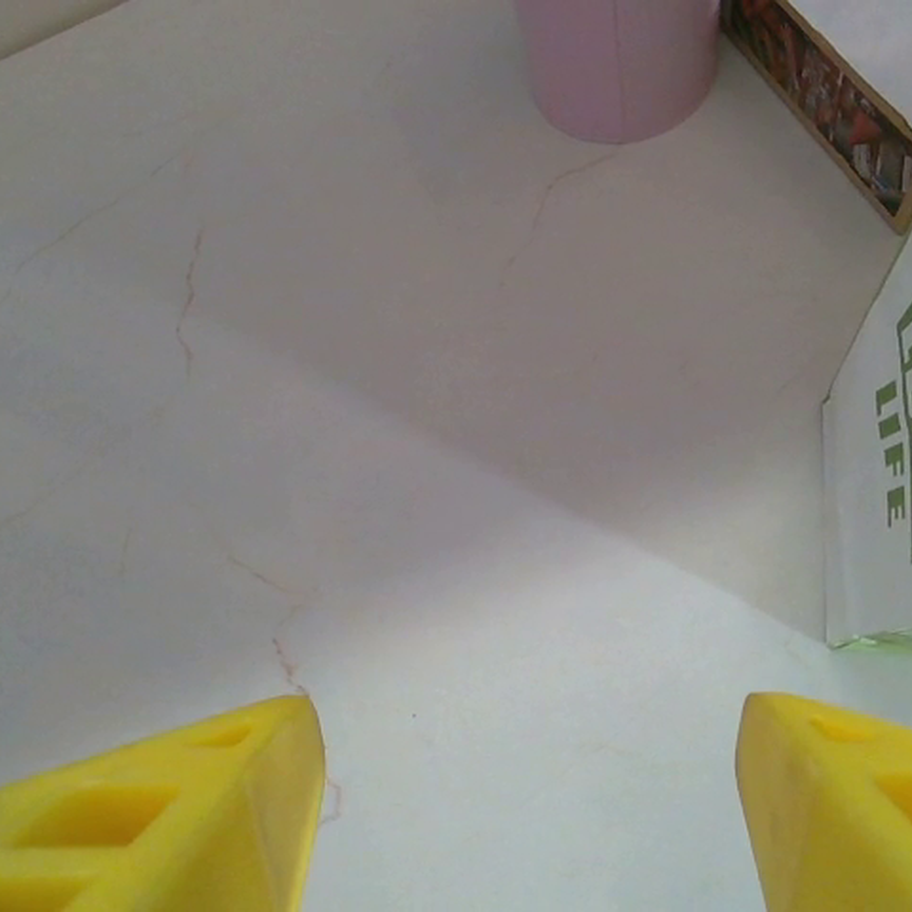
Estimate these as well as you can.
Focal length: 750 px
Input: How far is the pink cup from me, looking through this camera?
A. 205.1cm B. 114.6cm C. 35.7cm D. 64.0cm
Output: C. 35.7cm
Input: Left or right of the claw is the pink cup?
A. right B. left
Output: A. right
